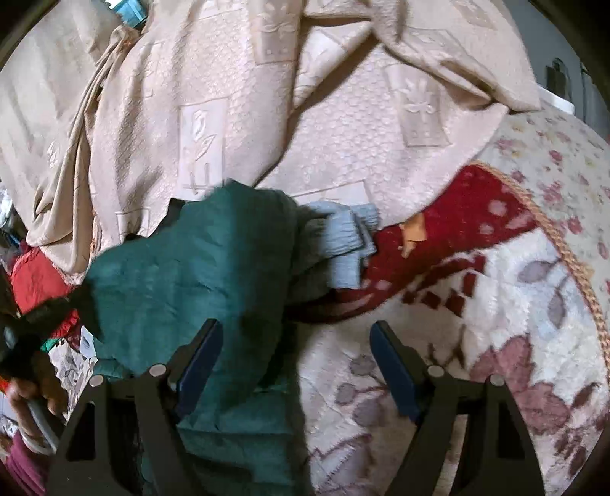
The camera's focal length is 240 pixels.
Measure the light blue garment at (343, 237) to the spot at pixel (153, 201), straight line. 36.9 cm
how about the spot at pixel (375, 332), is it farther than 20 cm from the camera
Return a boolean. false
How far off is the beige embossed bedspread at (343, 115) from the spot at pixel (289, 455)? 39.2 cm
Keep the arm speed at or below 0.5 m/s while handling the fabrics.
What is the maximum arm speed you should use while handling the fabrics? 0.5 m/s
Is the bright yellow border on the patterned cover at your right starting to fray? The wide border on that cover is dark red, not bright yellow.
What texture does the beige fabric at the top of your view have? Embossed, with leafy square patches
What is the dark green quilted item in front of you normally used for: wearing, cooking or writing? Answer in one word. Wearing
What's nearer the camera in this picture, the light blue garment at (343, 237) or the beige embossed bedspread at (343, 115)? the light blue garment
